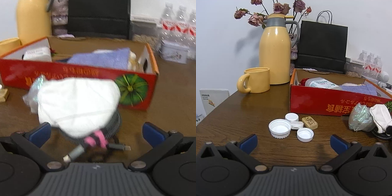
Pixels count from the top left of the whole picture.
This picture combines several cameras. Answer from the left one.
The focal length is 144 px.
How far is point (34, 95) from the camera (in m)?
0.18
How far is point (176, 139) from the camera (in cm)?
7.6
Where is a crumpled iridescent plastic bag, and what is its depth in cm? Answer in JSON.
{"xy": [33, 94], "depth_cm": 18.0}
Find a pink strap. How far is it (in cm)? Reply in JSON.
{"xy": [102, 139], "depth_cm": 15.9}
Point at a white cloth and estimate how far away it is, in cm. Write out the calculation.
Location: (78, 105)
Edge pixels: (37, 108), (117, 108)
Size in the image = 117 − 37 = 80 px
Real size ≈ 10.3 cm
Distance from the camera = focal length × real size / size in the image = 144 × 10.3 / 80 = 18.5 cm
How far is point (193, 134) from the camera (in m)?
0.18
